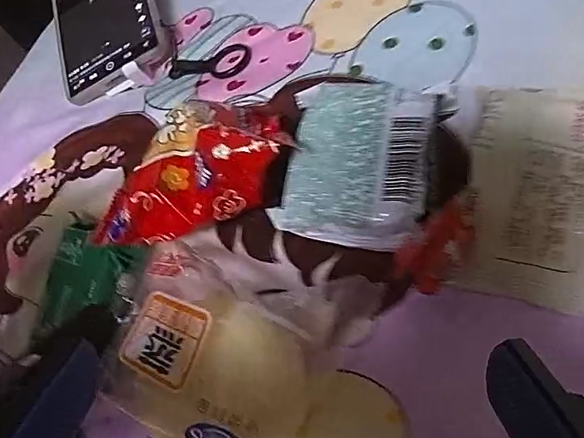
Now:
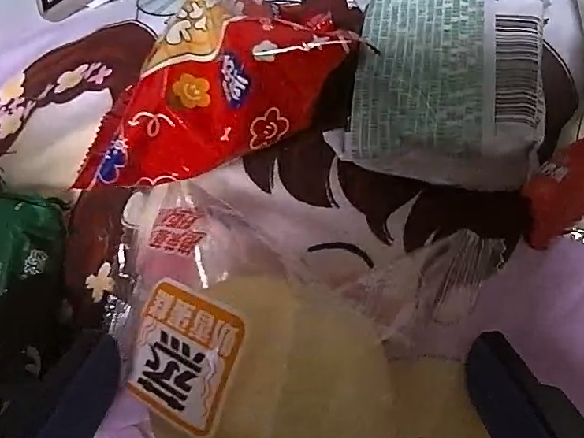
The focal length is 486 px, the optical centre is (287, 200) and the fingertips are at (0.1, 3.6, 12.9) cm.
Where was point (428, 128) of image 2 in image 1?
[335, 206]
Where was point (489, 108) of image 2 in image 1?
[379, 191]
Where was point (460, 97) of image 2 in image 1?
[359, 183]
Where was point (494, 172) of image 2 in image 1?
[379, 238]
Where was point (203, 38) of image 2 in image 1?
[184, 139]
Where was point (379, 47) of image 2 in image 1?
[307, 146]
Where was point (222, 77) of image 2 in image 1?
[195, 168]
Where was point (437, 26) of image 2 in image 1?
[348, 129]
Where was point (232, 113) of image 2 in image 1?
[201, 195]
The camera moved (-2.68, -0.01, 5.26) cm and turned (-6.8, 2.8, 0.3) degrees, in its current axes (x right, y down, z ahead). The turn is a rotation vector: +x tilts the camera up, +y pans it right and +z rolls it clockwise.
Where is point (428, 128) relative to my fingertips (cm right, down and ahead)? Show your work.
Same point in image 1: (335, 206)
Lens distortion: small
Without the rotation = (335, 206) rotated by (6.8, -2.8, -0.3) degrees = (311, 148)
Shift in x = 311 - 428 = -117 px
Pixels from centre = 311 - 287 = 24 px
Depth = (focal length × move right - pixels from centre × move ahead) / shift = (486 × (-2.68) - 24 × 5.26) / (-117) = (-1302.48 - 126.24) / (-117) = -1428.72 / (-117) = 12.2 cm
Right of the camera ≈ 3.7 cm
Down from the camera ≈ -1.9 cm
From the fingertips = (right, down, depth) - fingertips = (3.7, -1.9, 12.2) - (0.1, 3.6, 12.9) = (3.6, -5.5, -0.7) cm
Would the fingertips close on that exact spot? no
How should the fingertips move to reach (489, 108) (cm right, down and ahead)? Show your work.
Same point in image 1: (379, 191)
Lens distortion: too large to triangulate
Depth by eye ≈ 11.2 cm
Right of the camera ≈ 5.0 cm
Down from the camera ≈ -2.3 cm
From the fingertips = (right, down, depth) - fingertips = (5.0, -2.3, 11.2) - (0.1, 3.6, 12.9) = (4.9, -5.9, -1.7) cm
Would the fingertips close on that exact spot? no
